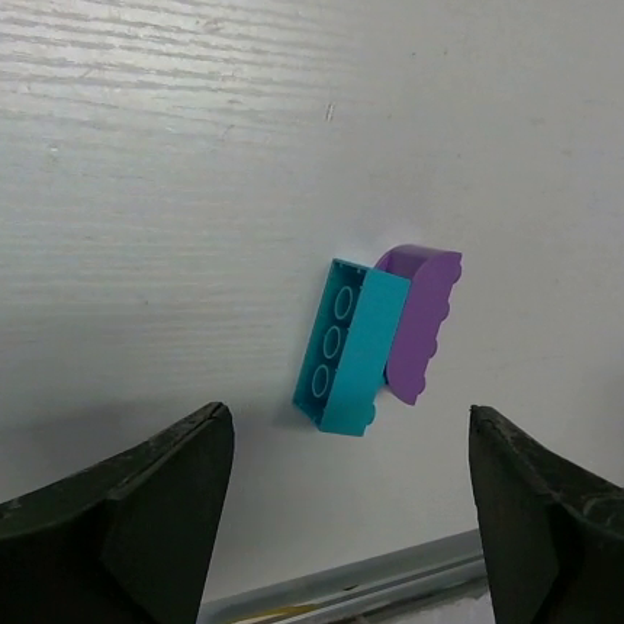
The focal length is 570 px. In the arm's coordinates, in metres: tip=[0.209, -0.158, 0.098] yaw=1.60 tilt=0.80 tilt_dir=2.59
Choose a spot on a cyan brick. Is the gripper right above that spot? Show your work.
Cyan brick: at (347, 347)
Where the gripper would land: (247, 349)
Gap right in the image ≈ 0.028 m
Gap up in the image ≈ 0.004 m
Image right, in the arm's axes = (cos(yaw), sin(yaw)) = (cos(1.60), sin(1.60)) = (-0.029, 1.000)
Image up, in the arm's axes = (-sin(yaw), cos(yaw)) = (-1.000, -0.029)
Move = gap right * image right + gap up * image up = 0.028 * (-0.029, 1.000) + 0.004 * (-1.000, -0.029) = (-0.005, 0.028) m
New position = tip + move = (0.209, -0.158) + (-0.005, 0.028) = (0.204, -0.130) m
Distance to move = sqrt((-0.005)^2 + 0.028^2) = 0.028 m
Lined up (within 0.02 m)? 0.028 >= 0.02, so no
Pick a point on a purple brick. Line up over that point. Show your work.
Purple brick: at (420, 321)
Where the gripper would land: (247, 349)
Gap right in the image ≈ 0.060 m
Gap up in the image ≈ 0.011 m
Image right, in the arm's axes = (cos(yaw), sin(yaw)) = (cos(1.60), sin(1.60)) = (-0.029, 1.000)
Image up, in the arm's axes = (-sin(yaw), cos(yaw)) = (-1.000, -0.029)
Move = gap right * image right + gap up * image up = 0.060 * (-0.029, 1.000) + 0.011 * (-1.000, -0.029) = (-0.013, 0.060) m
New position = tip + move = (0.209, -0.158) + (-0.013, 0.060) = (0.196, -0.098) m
Distance to move = sqrt((-0.013)^2 + 0.060^2) = 0.061 m
Lined up before the move (within 0.02 m)? 0.061 >= 0.02, so no
